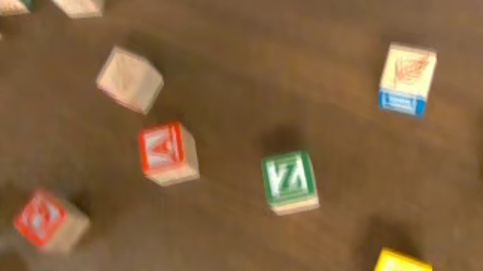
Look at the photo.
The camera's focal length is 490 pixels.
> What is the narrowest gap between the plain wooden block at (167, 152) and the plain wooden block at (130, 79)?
Around 27 mm.
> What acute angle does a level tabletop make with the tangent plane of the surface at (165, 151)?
Around 1 deg.
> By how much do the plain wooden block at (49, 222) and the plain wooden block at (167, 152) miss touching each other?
Around 56 mm.
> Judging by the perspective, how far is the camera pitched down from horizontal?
Around 66 deg.
